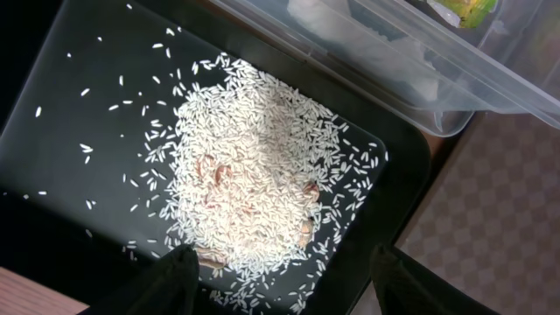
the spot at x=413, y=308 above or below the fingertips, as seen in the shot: below
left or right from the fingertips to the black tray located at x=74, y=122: left
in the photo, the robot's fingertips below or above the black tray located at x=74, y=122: below
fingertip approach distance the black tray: 4.5 inches
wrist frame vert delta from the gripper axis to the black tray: 0.4 inches up
